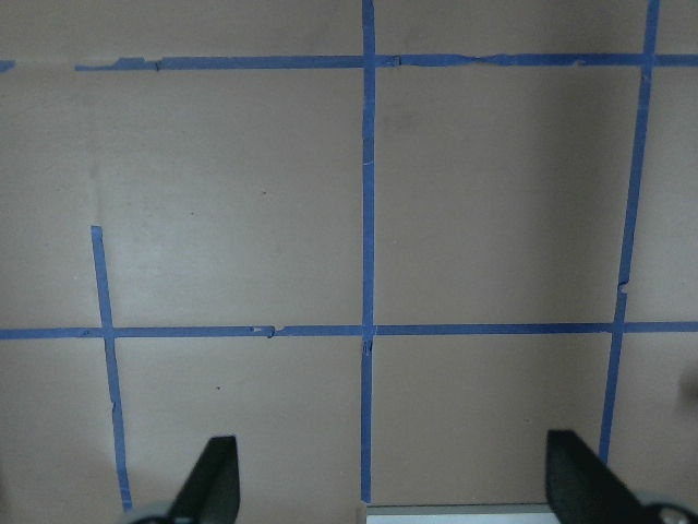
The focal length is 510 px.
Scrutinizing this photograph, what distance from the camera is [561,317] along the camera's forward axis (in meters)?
0.481

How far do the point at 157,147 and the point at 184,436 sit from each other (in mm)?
280

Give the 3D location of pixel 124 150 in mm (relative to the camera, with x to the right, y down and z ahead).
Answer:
(-199, -98, 445)

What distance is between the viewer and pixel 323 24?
42.4 centimetres

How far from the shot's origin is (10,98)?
1.428 ft

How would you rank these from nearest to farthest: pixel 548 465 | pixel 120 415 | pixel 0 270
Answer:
1. pixel 548 465
2. pixel 0 270
3. pixel 120 415

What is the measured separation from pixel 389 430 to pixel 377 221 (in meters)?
0.211

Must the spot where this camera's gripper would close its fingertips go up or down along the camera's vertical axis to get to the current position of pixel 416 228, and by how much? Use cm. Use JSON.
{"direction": "up", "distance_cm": 8.8}

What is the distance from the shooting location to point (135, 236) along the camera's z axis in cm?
46.2

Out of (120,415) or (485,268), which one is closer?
(485,268)

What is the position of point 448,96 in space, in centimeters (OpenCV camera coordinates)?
(8.4, -14.2, 43.7)

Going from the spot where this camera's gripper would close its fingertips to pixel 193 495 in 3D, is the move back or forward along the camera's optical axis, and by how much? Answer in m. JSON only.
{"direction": "back", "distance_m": 0.046}

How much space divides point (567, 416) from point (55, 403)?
1.662 ft

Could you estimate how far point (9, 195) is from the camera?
1.487 feet

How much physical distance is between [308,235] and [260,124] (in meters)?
0.105

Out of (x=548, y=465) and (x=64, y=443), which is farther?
(x=64, y=443)

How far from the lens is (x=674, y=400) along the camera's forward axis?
50.1 cm

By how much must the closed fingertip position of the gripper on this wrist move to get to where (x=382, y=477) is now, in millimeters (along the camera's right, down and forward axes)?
(20, 162, 357)

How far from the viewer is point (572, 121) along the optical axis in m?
0.442

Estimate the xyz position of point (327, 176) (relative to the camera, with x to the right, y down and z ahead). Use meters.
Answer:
(-0.021, -0.076, 0.451)

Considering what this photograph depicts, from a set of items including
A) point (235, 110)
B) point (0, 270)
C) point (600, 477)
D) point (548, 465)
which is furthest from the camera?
point (0, 270)

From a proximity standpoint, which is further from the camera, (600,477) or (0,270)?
(0,270)

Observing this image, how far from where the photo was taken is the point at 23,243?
463 mm

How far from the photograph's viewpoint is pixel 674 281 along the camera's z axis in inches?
18.68

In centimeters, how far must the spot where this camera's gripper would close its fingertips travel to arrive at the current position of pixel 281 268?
32.2

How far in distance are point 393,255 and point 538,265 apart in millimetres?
135

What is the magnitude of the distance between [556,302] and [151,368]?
392mm
